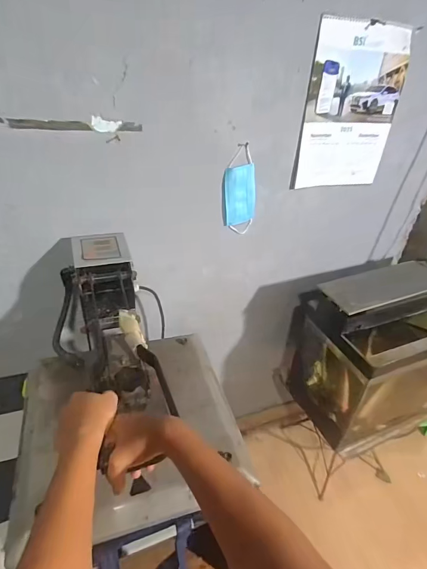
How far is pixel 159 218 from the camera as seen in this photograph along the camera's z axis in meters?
0.98

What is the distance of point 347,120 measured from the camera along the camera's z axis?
1.01 m

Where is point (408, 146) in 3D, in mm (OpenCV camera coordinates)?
(675, -477, 1188)

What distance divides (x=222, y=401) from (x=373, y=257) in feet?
3.43

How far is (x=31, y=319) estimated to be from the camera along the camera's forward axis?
3.235 ft

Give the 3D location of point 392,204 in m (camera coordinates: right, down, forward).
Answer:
(0.685, -0.306, 1.312)

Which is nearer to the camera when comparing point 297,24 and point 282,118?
point 297,24

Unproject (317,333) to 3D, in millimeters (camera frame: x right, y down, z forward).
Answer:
(351, 164, 1159)

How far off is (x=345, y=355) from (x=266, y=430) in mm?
953

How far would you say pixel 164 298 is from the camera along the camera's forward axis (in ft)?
3.50

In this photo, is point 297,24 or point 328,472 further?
point 328,472

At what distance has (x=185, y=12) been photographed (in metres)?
0.73

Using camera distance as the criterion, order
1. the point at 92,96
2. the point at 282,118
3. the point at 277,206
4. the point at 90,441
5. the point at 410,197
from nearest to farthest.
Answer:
the point at 90,441 < the point at 92,96 < the point at 282,118 < the point at 277,206 < the point at 410,197

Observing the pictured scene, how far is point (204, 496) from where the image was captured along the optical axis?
355mm

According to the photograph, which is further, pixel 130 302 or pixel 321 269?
pixel 321 269

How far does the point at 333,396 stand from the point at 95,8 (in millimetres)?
1226

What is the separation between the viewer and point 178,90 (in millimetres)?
813

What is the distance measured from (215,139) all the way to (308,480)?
1539 mm

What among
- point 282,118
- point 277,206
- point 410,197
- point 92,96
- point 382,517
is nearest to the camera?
point 92,96

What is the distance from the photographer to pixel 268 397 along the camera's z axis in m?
1.81

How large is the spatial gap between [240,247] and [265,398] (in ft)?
3.39

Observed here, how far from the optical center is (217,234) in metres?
1.05

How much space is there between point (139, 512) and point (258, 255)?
82.4cm
